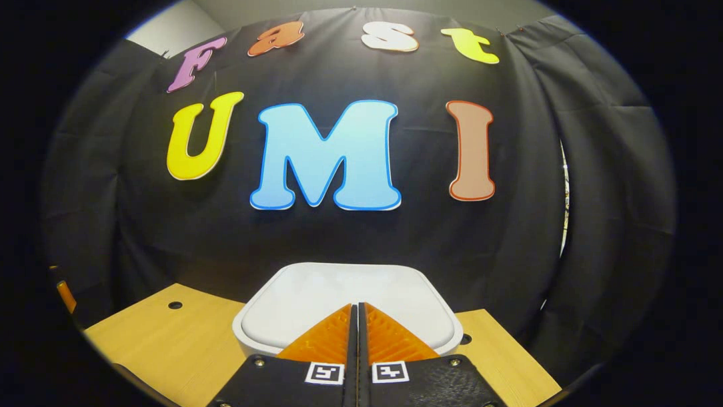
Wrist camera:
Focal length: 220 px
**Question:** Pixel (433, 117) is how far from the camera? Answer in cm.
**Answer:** 47.1 cm

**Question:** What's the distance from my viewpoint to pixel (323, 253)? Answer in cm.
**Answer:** 49.1 cm

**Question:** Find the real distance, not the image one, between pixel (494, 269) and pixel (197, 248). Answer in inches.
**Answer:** 36.3 in

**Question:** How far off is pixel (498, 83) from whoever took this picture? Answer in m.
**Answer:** 0.474 m

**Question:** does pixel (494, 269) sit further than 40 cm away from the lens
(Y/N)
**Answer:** Y

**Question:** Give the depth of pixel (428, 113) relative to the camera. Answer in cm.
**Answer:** 47.1 cm

